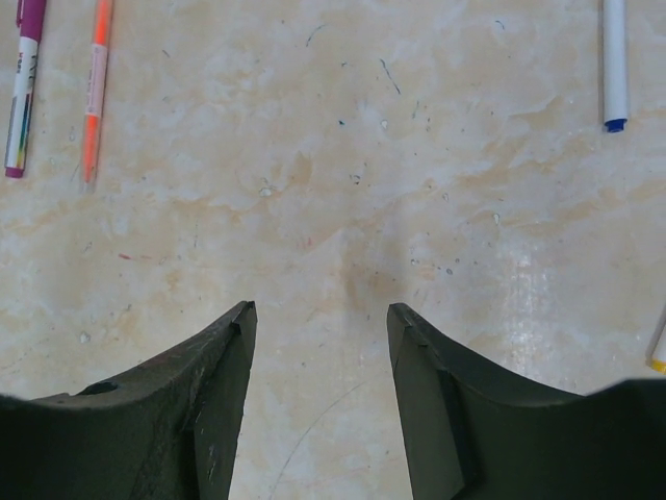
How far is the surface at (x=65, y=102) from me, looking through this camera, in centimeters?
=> approx. 29.0 centimeters
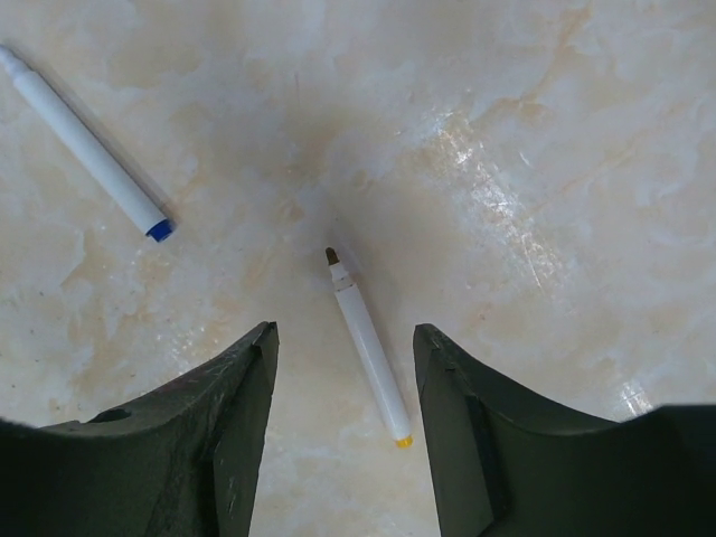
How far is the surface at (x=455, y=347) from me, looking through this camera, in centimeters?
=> approx. 12.0 centimeters
